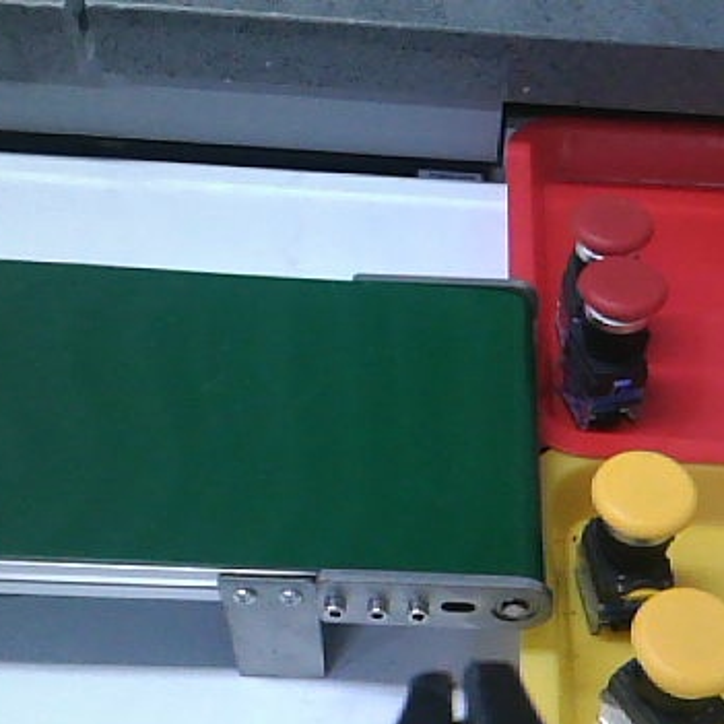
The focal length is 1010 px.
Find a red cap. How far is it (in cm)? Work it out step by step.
Position in the image: (613, 225)
Opposite edges: (572, 225), (652, 225)
Apparent size = 652 − 572 = 80 px
Real size ≈ 3.5 cm
Depth = focal length × real size / apparent size = 1010 × 3.5 / 80 = 44.2 cm
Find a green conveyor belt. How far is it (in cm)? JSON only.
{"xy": [7, 411], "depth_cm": 37.8}
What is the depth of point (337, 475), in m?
0.367
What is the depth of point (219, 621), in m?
0.406
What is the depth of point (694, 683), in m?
0.311
